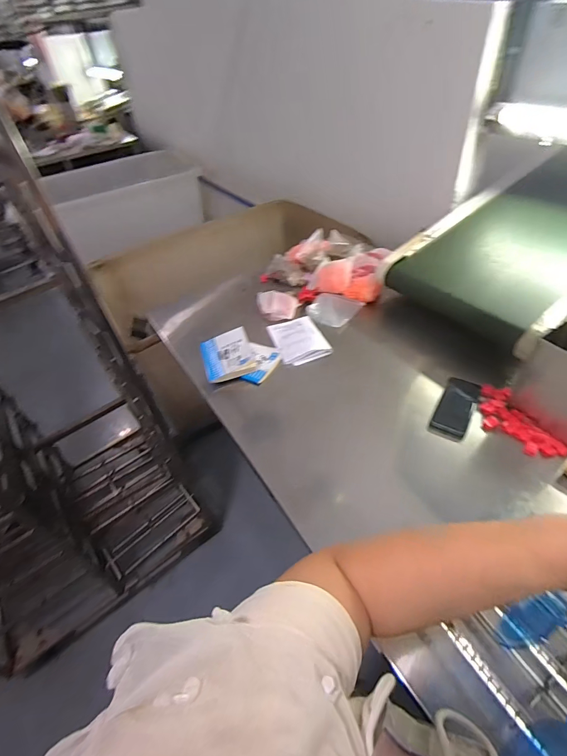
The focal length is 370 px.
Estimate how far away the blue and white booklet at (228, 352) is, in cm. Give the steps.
Opposite edges: (204, 370), (253, 351)
Actual size ≈ 14.1 cm
Apparent size = √((253 − 204)² + (370 − 351)²) = 53 px
Distance from the camera = focal length × actual size / apparent size = 370 × 14.1 / 53 = 98.4 cm
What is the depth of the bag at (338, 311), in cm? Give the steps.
Opposite edges: (306, 311), (364, 305)
Actual size ≈ 17.8 cm
Apparent size = √((364 − 306)² + (311 − 305)²) = 58 px
Distance from the camera = focal length × actual size / apparent size = 370 × 17.8 / 58 = 113.6 cm
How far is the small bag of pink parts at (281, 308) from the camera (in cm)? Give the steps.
Opposite edges: (257, 305), (300, 305)
Actual size ≈ 13.2 cm
Apparent size = 300 − 257 = 43 px
Distance from the camera = focal length × actual size / apparent size = 370 × 13.2 / 43 = 113.6 cm
